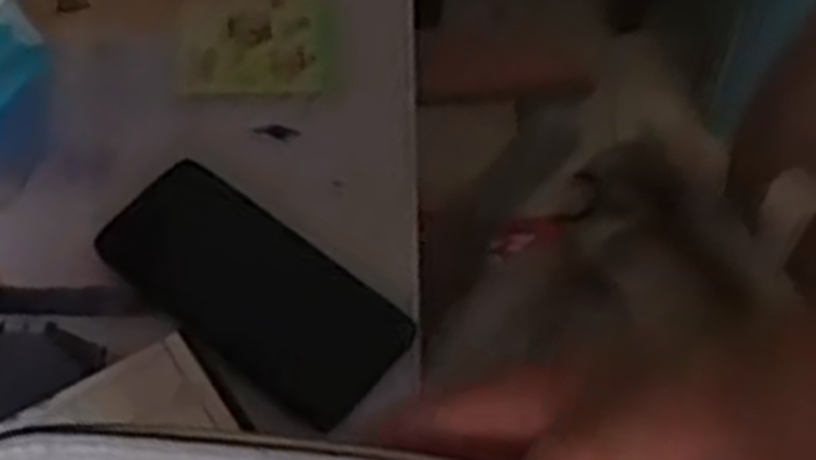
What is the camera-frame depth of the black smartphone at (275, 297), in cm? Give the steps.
Opposite edges: (132, 199), (375, 387)
True size parallel to the image plane ≈ 16.3 cm
Apparent size = √((375 − 132)² + (387 − 199)²) = 307 px
Focal length ≈ 1250 px
Depth = focal length × true size ÷ apparent size = 1250 × 16.3 ÷ 307 = 66.4 cm
